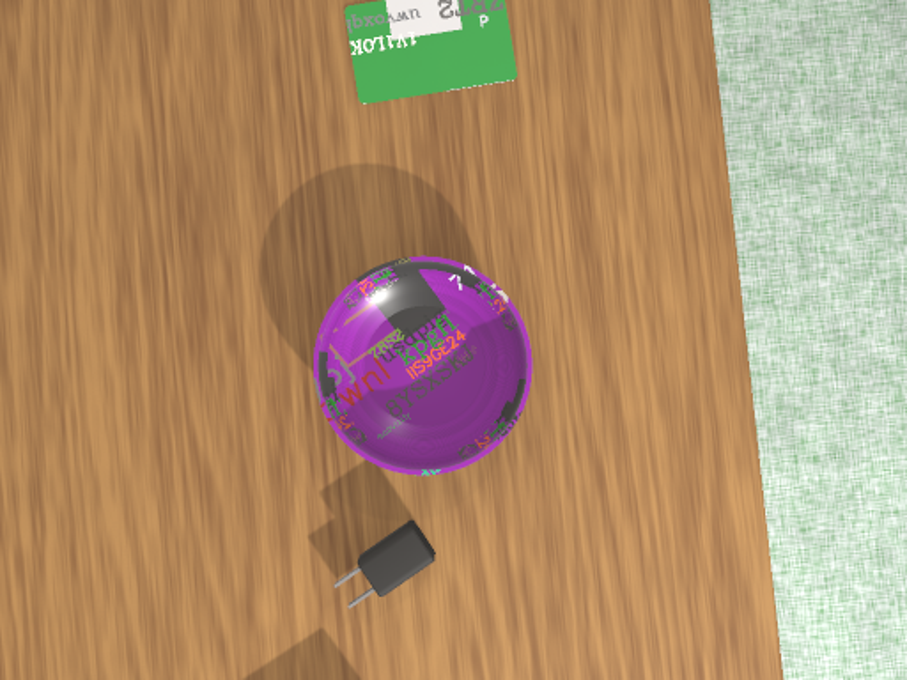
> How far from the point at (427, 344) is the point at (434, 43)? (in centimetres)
16.2 cm
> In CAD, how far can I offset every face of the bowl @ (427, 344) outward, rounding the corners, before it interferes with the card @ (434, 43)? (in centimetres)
9.2 cm
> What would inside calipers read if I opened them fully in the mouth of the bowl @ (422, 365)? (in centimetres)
10.4 cm
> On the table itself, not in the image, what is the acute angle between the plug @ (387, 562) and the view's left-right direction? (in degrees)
35°
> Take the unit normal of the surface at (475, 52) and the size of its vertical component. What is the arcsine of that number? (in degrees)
90°
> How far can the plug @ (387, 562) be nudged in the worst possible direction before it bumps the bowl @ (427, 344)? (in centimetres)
2.7 cm
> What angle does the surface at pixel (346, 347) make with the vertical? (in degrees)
55°
